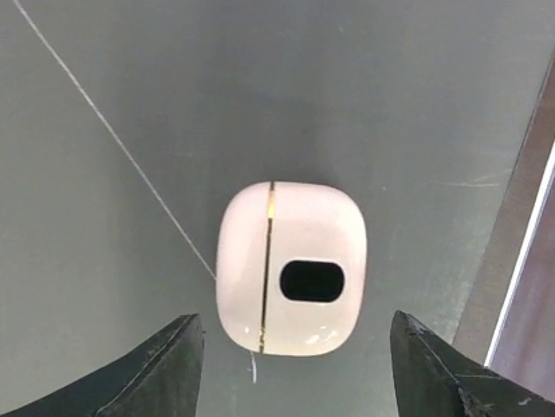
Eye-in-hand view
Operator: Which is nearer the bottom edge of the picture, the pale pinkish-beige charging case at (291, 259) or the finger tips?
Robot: The finger tips
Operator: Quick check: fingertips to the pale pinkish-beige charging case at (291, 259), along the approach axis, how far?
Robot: Around 1.5cm
